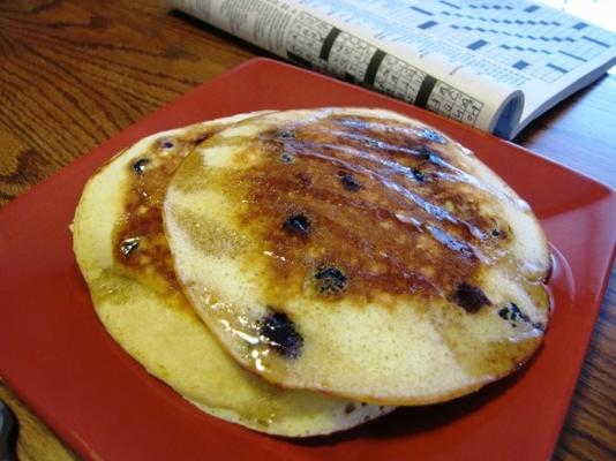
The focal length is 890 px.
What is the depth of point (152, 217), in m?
0.331
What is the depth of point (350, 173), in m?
0.335
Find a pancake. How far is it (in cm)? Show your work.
Location: (358, 257)
Edges: (167, 195), (545, 316)
Apparent size = √((545 - 167)² + (316 - 195)²) = 397 px
Actual size ≈ 14.0 cm
Depth = focal length · actual size / apparent size = 890 · 14.0 / 397 = 31.4 cm
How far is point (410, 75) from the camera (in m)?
0.443
